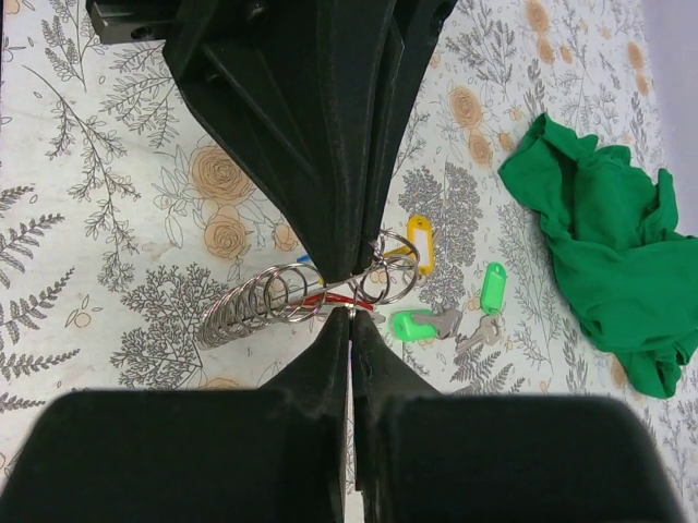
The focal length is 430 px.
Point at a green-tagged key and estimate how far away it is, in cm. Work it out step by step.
Position in the image: (495, 277)
Endpoints: (489, 314), (498, 262)
Size in the image = sqrt((498 - 489)**2 + (314 - 262)**2) = 53 px
Physical size ~ 4.8 cm
Depth = focal length * physical size / size in the image = 430 * 4.8 / 53 = 38.9 cm
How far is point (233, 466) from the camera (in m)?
0.031
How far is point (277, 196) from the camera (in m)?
0.138
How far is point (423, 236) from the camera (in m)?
0.337
